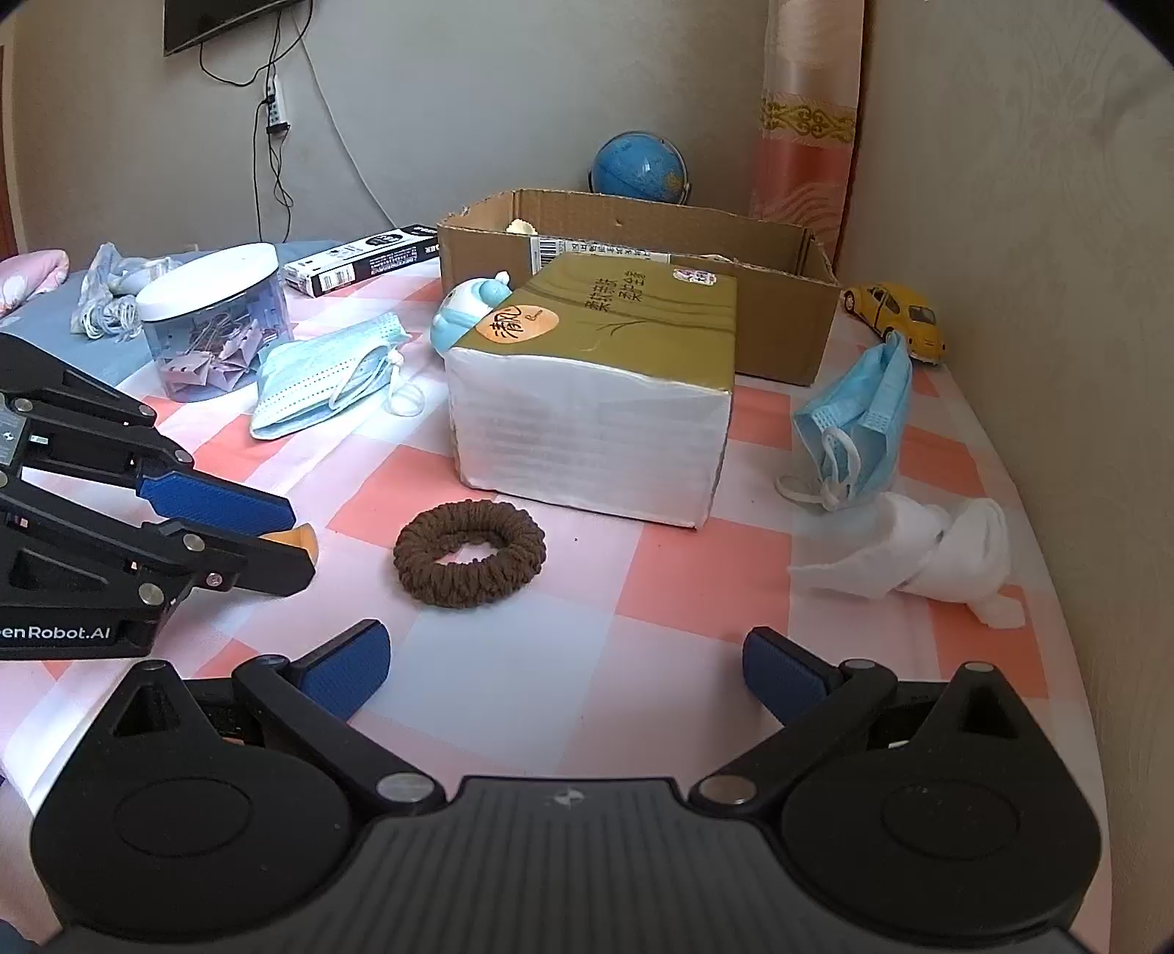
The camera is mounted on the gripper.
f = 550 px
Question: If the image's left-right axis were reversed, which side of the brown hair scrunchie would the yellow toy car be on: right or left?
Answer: left

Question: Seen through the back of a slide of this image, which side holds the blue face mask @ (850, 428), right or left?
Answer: left

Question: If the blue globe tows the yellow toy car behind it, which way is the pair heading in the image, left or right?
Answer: left

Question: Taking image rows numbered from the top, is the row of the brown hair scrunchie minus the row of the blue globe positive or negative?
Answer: positive

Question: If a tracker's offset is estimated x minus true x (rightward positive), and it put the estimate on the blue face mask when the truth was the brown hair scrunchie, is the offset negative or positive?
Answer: positive

